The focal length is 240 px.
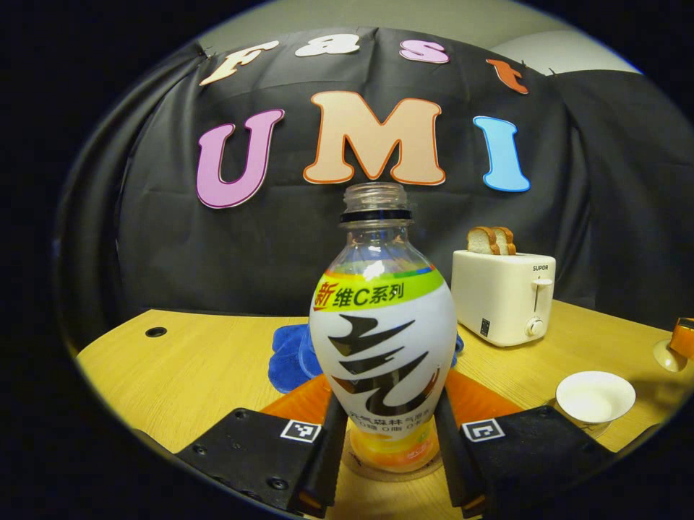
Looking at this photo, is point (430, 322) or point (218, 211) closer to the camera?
point (430, 322)

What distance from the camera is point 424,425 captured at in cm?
8.8

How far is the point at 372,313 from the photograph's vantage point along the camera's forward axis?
0.074 m

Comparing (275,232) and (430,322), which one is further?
(275,232)

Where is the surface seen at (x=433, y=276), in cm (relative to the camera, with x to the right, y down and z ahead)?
(3.3, 0.7, 8.5)

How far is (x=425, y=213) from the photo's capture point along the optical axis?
61.5cm

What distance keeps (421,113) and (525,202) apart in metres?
0.462

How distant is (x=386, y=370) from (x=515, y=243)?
728 mm

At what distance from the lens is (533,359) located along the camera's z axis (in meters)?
0.248

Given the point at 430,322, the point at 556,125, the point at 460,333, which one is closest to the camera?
the point at 430,322

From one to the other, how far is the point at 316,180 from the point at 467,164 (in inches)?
17.67

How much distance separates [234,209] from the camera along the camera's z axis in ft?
2.017

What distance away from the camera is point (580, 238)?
555mm

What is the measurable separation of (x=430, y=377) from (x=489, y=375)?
0.881 ft

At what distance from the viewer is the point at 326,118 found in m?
0.524

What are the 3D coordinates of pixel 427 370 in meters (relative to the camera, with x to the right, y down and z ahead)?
(0.029, 0.048, 0.074)

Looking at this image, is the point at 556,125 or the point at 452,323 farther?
the point at 556,125

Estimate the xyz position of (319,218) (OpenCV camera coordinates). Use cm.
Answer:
(-7.7, -12.5, 61.0)

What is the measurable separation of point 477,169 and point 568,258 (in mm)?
533

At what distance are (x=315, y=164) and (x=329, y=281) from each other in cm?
56.3

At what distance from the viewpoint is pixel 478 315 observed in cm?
36.5

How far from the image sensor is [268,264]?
63.7 cm

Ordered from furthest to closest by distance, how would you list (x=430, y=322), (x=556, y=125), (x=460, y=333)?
(x=556, y=125)
(x=460, y=333)
(x=430, y=322)
